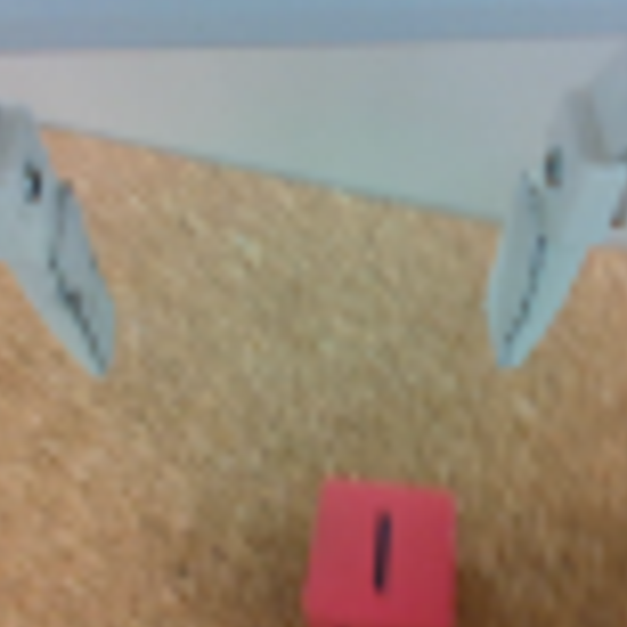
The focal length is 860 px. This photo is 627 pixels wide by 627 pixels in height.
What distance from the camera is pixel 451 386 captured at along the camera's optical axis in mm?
274

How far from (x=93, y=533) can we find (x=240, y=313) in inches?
3.47

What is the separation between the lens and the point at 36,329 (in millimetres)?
296

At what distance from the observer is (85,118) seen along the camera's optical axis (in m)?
0.357

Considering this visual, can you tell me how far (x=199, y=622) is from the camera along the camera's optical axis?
23.2 cm

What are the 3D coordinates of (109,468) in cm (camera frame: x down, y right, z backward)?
(4.7, -6.2, -26.1)

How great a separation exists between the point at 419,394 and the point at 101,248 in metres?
0.130

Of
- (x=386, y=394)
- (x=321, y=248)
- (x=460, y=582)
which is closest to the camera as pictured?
(x=460, y=582)

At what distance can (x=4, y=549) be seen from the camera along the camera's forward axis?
24.6 cm

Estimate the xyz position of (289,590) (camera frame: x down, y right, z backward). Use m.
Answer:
(0.076, -0.007, -0.235)

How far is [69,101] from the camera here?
1.170ft

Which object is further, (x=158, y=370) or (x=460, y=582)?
(x=158, y=370)

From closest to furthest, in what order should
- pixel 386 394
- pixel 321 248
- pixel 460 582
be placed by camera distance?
1. pixel 460 582
2. pixel 386 394
3. pixel 321 248

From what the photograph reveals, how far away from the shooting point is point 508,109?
0.984 ft

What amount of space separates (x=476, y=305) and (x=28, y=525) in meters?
0.158

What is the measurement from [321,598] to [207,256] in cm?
15.0

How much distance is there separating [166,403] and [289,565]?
2.67 inches

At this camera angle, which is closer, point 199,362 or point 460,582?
point 460,582

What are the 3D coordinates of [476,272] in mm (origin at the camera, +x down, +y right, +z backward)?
(-14, 58, -303)

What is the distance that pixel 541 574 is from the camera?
0.775 ft

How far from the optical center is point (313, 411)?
0.889 feet

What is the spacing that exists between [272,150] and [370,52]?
57 mm
